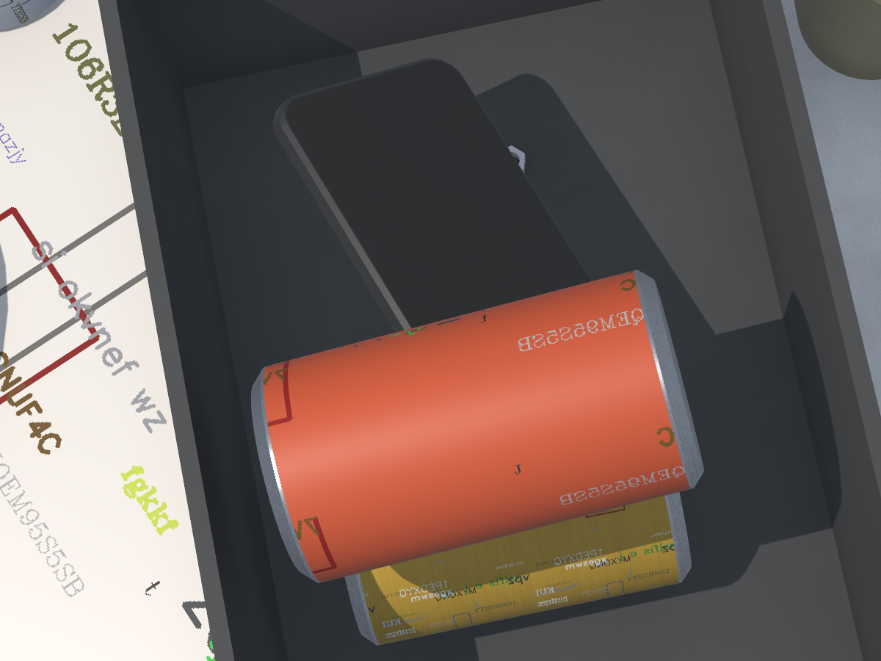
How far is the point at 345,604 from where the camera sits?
3.459 ft

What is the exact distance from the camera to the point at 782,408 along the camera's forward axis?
1061mm

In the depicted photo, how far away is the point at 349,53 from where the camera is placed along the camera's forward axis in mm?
1104

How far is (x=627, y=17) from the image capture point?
1.100 m

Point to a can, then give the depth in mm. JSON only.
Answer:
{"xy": [475, 427], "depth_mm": 881}

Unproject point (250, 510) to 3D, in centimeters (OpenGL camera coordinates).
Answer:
(-6.3, -6.0, -102.8)

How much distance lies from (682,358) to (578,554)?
10.7 centimetres

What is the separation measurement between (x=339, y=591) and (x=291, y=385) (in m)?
0.174

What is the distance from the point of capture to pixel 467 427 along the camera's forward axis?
88.2 centimetres

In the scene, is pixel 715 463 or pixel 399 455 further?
pixel 715 463

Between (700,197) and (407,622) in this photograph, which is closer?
(407,622)

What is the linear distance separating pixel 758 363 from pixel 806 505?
0.052m

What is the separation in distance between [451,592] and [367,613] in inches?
1.10

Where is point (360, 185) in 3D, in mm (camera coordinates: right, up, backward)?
(-25, 46, -981)

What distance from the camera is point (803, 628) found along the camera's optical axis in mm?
1041

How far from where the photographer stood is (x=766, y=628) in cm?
104.2

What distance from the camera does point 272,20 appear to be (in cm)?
106.0

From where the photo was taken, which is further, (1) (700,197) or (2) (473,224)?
(1) (700,197)
